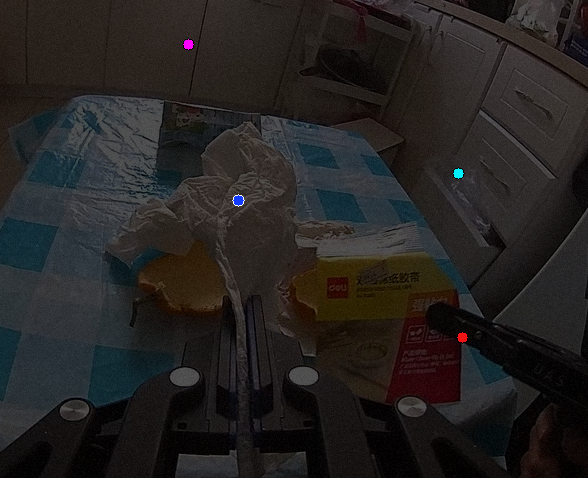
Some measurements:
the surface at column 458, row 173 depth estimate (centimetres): 90.2
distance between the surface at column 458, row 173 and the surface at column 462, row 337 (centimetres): 82.3
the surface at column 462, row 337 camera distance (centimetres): 19.8
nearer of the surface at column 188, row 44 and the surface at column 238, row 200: surface at column 238, row 200
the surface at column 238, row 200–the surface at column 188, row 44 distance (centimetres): 133.2
